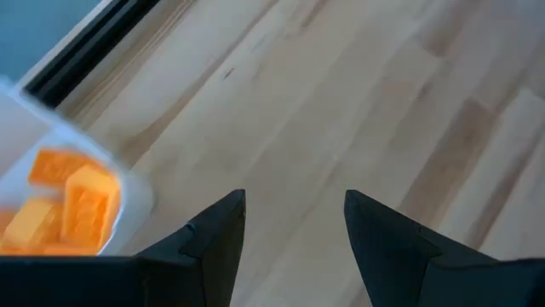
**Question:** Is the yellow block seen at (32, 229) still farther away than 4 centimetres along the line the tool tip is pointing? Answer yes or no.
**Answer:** yes

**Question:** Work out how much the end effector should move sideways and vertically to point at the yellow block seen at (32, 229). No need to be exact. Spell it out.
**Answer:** left: nineteen centimetres, down: seven centimetres

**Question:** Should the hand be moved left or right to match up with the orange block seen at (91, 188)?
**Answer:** left

